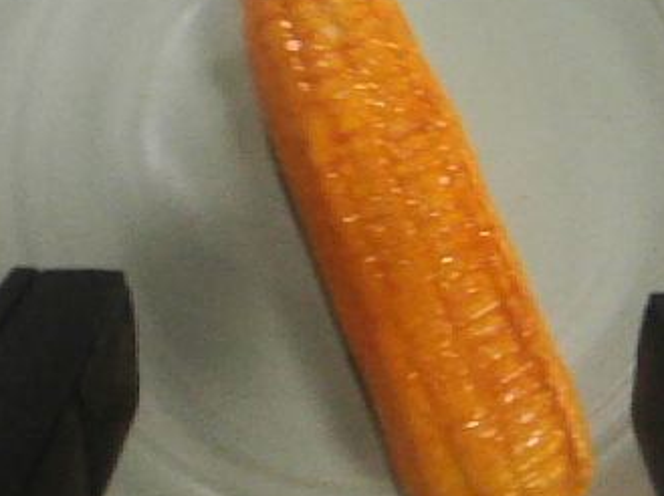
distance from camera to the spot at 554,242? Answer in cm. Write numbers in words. Twenty-three centimetres.
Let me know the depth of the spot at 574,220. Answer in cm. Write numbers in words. Twenty-four centimetres.
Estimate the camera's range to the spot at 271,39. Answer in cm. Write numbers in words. Twenty centimetres.
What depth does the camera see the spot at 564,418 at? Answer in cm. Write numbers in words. Nineteen centimetres.
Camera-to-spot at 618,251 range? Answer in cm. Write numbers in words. Twenty-four centimetres.
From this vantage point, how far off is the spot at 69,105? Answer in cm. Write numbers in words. Twenty-two centimetres.
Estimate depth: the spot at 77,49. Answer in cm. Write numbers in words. Twenty-three centimetres.
